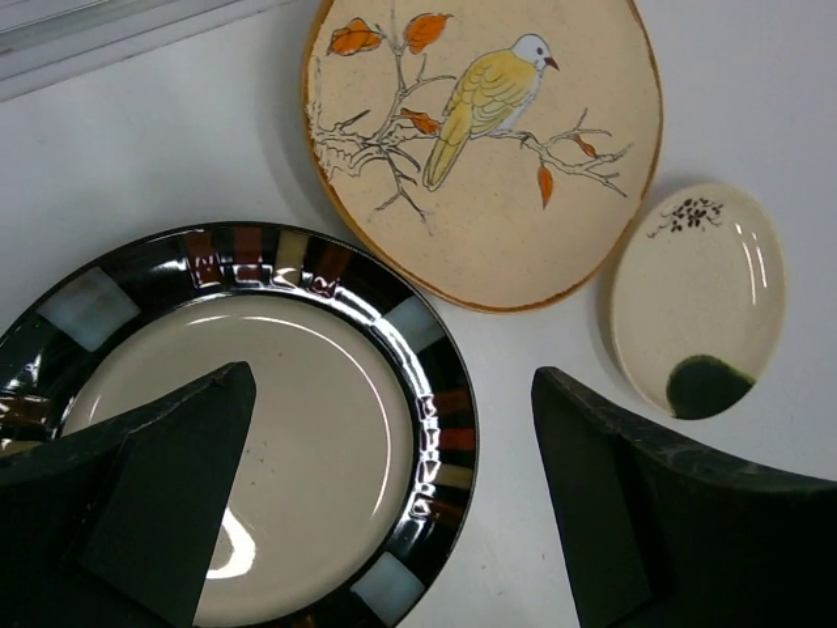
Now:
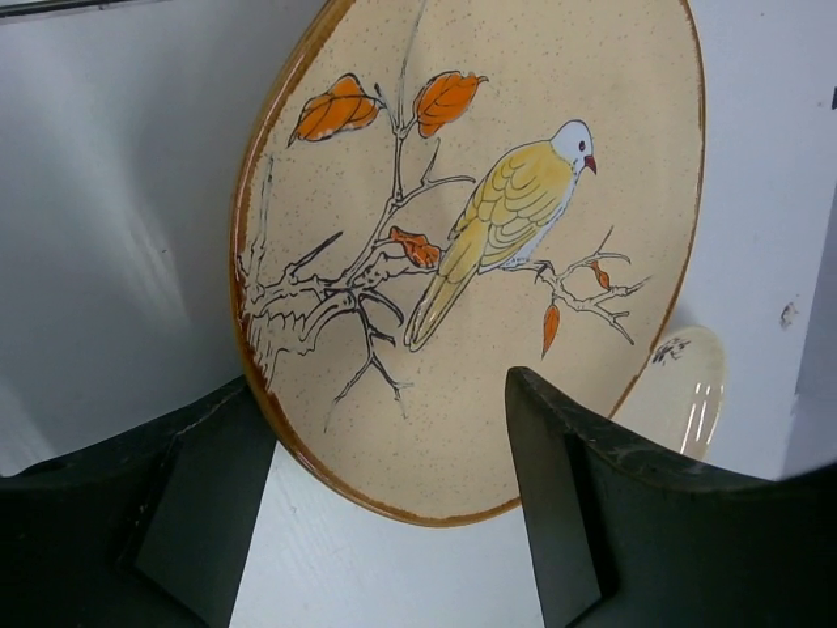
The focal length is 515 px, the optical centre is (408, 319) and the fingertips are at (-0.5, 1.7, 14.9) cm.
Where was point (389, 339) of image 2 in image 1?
[412, 180]
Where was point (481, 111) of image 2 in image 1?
[452, 35]
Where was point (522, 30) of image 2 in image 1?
out of view
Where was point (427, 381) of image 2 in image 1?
[445, 213]
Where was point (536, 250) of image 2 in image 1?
[516, 124]
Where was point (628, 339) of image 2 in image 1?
[621, 194]
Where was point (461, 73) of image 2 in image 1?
[432, 14]
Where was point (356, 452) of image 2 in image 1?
[395, 245]
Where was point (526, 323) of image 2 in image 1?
[521, 179]
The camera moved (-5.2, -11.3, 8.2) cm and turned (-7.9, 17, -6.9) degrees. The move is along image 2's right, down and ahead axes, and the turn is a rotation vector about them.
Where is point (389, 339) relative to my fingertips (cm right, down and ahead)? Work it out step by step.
Match in image 1: (412, 180)
Lens distortion: small
Corrected for the turn = (412, 180) rotated by (7.9, -17, 6.9) degrees = (275, 85)
Disparity in y = 85 − 339 = -254 px
Pixels from centre = 85 − 319 = -234 px
Depth = (focal length × move down − pixels from centre × move ahead) / disparity = (515 × (-11.3) − (-234) × 8.2) / (-254) = (-5819.5 − (-1918.8)) / (-254) = -3900.7 / (-254) = 15.4 cm
Right of the camera = (x − centre x) × depth / focal length = (389 − 408) × 15.4 / 515 = -0.6 cm
Down from the camera = (y − centre y) × depth / focal length = (339 − 319) × 15.4 / 515 = 0.6 cm
From the fingertips = (right, down, depth) − fingertips = (-0.6, 0.6, 15.4) − (-0.5, 1.7, 14.9) = (-0.1, -1.1, 0.5) cm
Between the fingers? maybe
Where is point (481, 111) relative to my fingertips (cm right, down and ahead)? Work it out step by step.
Match in image 1: (452, 35)
Lens distortion: small
Corrected for the turn = (452, 35) rotated by (7.9, -17, 6.9) degrees = (337, -71)
Disparity in y = -71 − 111 = -182 px
Pixels from centre = -71 − 319 = -390 px
Depth = (focal length × move down − pixels from centre × move ahead) / disparity = (515 × (-11.3) − (-390) × 8.2) / (-182) = (-5819.5 − (-3198)) / (-182) = -2621.5 / (-182) = 14.4 cm
Right of the camera = (x − centre x) × depth / focal length = (481 − 408) × 14.4 / 515 = 2.0 cm
Down from the camera = (y − centre y) × depth / focal length = (111 − 319) × 14.4 / 515 = -5.8 cm
From the fingertips = (right, down, depth) − fingertips = (2.0, -5.8, 14.4) − (-0.5, 1.7, 14.9) = (2.5, -7.5, -0.5) cm
Between the fingers? no
